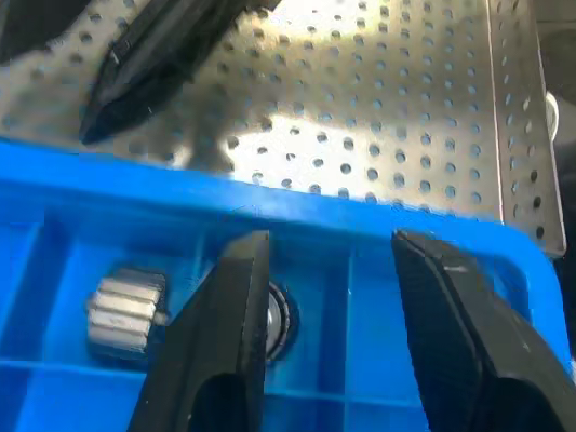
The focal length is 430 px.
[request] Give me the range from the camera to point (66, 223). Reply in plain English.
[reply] The depth of point (66, 223) is 160 mm.
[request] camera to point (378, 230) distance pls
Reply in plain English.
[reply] The picture puts point (378, 230) at a depth of 150 mm.
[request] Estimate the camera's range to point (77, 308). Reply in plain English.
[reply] Along the camera's viewing axis, point (77, 308) is 165 mm out.
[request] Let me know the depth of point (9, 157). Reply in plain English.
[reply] In this image, the depth of point (9, 157) is roughly 136 mm.
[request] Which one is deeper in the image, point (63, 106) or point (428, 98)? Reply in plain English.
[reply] Of point (428, 98) and point (63, 106), the one with the larger depth is point (428, 98).
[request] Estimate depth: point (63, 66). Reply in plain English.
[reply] The estimated depth of point (63, 66) from the camera is 233 mm.
